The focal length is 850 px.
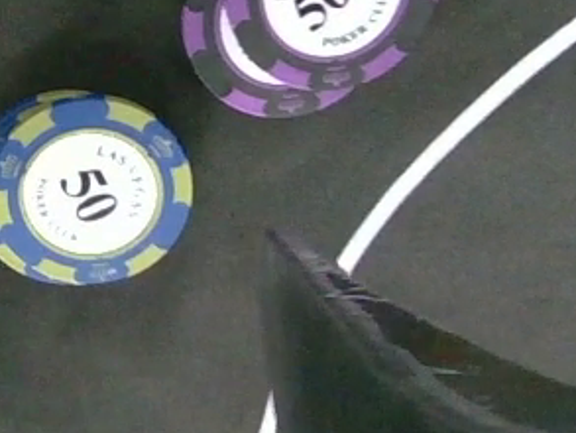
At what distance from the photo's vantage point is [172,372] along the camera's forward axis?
0.645 ft

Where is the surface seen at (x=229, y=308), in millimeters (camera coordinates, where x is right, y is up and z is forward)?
(-14, -20, 192)

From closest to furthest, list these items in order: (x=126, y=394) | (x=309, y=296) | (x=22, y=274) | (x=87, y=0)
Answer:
1. (x=309, y=296)
2. (x=87, y=0)
3. (x=22, y=274)
4. (x=126, y=394)

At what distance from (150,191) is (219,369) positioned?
5.4cm

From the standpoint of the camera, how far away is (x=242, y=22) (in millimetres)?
157

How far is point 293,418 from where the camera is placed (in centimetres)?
13.0

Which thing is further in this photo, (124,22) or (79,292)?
(79,292)

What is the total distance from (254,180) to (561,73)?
0.065m

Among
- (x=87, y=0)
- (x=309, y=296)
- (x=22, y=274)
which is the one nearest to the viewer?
(x=309, y=296)

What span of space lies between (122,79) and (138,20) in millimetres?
12

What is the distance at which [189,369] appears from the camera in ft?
0.647

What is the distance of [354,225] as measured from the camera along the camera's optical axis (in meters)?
0.190

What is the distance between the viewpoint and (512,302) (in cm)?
21.0

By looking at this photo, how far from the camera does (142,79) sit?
0.164 m

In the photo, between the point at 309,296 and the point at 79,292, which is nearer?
the point at 309,296

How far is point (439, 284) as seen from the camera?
7.98 inches

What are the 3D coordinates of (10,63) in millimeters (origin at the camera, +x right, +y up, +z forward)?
(-53, 29, 155)

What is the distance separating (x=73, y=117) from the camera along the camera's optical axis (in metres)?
0.154

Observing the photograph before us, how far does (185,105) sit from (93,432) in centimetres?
8.3

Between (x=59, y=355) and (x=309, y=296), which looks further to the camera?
(x=59, y=355)

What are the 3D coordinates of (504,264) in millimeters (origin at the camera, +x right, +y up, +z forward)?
(46, -10, 204)

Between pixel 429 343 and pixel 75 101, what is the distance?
8.4 cm
